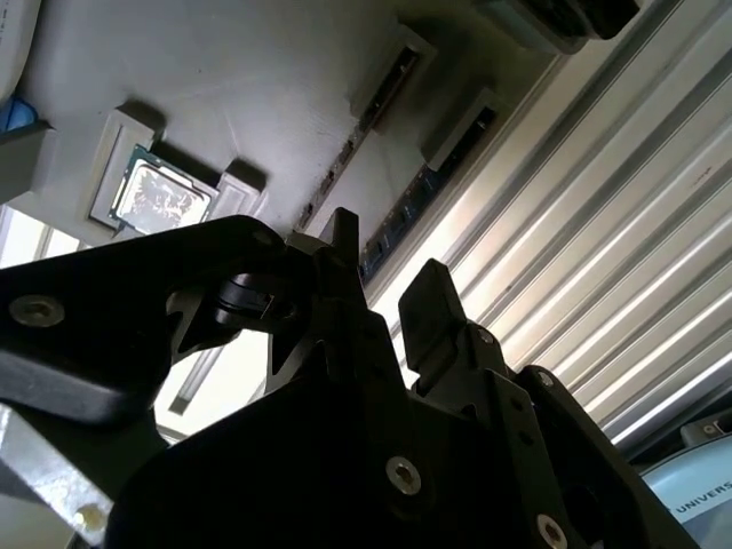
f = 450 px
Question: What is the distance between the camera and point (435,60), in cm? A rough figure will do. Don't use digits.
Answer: eighteen centimetres

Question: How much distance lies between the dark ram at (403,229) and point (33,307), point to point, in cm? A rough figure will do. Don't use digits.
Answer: fifteen centimetres

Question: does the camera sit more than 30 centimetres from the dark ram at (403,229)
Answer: no

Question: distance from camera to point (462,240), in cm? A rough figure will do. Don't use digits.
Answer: twenty-two centimetres

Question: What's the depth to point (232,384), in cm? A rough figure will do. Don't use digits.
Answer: twenty-seven centimetres

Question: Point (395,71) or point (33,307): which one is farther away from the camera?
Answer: point (395,71)

